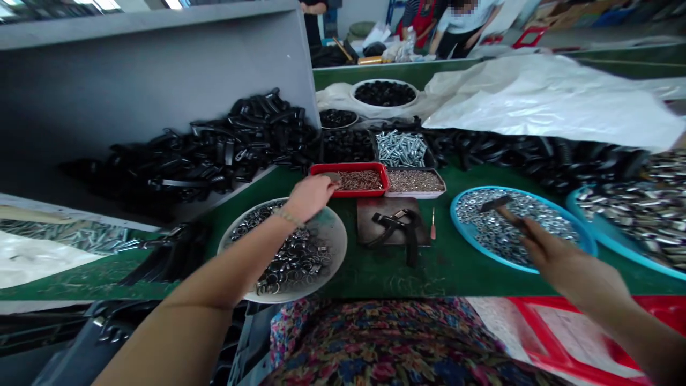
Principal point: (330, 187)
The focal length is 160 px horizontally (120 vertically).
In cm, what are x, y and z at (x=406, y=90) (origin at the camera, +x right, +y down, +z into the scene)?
(33.0, -56.5, 71.8)

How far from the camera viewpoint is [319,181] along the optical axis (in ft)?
0.924

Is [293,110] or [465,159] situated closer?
[465,159]

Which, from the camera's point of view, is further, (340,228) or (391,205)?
(391,205)

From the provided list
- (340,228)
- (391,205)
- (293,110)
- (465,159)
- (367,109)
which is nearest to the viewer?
(340,228)

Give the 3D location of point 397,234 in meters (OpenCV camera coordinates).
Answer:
(0.148, 0.139, 0.368)

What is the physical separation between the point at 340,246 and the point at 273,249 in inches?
7.09

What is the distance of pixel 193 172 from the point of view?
1.468ft

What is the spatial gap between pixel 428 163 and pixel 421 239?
297 mm

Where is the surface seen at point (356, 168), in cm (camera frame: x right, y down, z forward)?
(7.1, -7.3, 46.3)

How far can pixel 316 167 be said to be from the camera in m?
0.460

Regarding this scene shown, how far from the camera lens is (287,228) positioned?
0.217m

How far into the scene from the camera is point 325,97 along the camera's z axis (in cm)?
68.8

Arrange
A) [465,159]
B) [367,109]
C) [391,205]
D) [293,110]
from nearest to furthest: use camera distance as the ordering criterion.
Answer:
[391,205], [465,159], [293,110], [367,109]

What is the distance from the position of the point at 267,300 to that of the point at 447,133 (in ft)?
2.473

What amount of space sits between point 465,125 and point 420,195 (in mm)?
281

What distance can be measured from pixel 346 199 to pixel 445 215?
0.251 metres

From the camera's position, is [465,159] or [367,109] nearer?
[465,159]

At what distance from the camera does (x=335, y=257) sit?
1.130 feet

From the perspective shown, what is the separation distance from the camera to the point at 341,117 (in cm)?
65.5

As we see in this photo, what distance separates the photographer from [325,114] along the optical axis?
68.2cm

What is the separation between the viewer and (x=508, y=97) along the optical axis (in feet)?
1.228

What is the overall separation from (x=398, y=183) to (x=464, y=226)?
0.193m
